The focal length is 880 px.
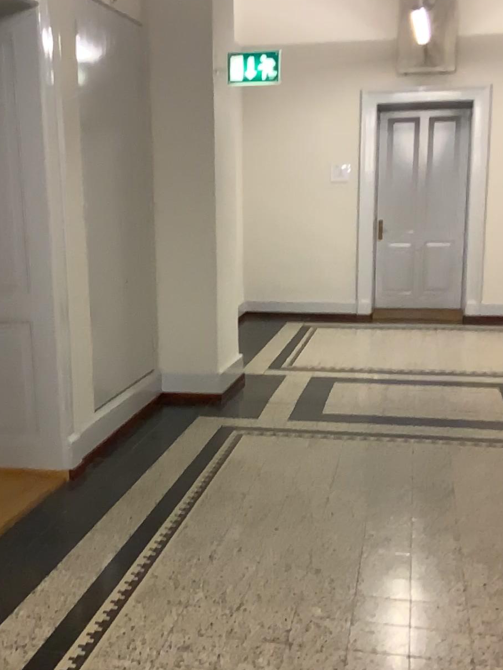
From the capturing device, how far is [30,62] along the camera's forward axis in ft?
13.9

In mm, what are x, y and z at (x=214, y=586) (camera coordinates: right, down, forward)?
(-143, 959, 3325)

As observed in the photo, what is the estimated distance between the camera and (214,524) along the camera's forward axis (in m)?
3.93

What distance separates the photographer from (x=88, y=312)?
192 inches

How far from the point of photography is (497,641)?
2927 mm

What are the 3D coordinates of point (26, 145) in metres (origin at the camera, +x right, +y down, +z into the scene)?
(-1.10, -0.92, 4.30)

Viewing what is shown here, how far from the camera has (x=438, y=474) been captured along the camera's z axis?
4605mm

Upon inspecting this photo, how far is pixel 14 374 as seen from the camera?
451 centimetres

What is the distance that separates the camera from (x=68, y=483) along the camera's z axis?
14.6ft

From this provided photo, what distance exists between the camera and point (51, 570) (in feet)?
11.3

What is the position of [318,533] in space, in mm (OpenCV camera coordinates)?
(292, 868, 3850)

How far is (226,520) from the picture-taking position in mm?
3978

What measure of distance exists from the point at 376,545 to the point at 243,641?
0.98 meters
